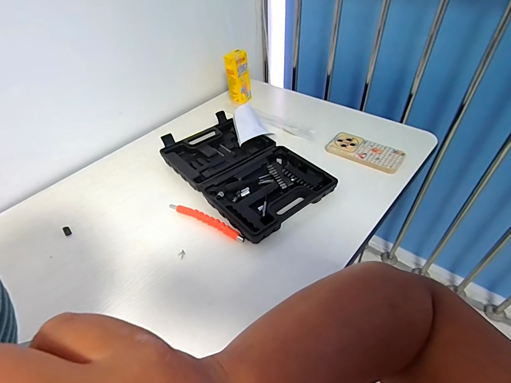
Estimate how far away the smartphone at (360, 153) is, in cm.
63.6
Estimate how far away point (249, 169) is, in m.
0.594
